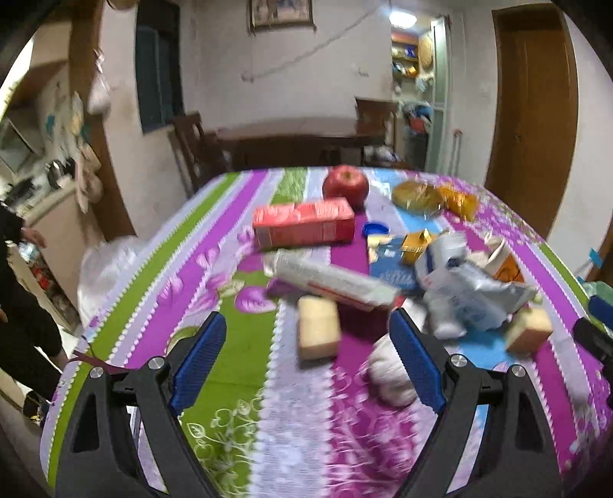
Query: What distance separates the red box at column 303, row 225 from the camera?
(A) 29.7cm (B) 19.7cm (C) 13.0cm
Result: A
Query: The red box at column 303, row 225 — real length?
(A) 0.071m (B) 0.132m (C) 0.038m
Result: B
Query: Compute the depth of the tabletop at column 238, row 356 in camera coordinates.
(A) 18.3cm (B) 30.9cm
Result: A
